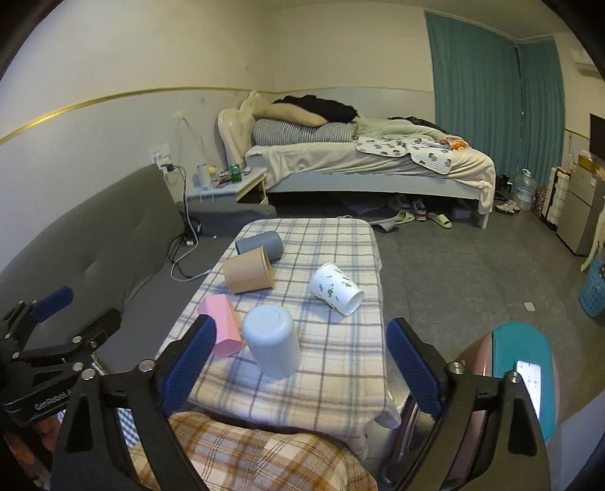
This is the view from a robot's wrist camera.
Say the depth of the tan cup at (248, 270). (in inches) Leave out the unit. 17.4
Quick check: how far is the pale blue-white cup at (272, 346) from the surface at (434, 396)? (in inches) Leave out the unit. 9.1
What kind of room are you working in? It looks like a bedroom or small living space, with a bed against the far wall.
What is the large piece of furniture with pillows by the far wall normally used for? It is a bed, normally used for sleeping and resting.
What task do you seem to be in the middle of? I seem to be picking up or arranging the cups in front of me.
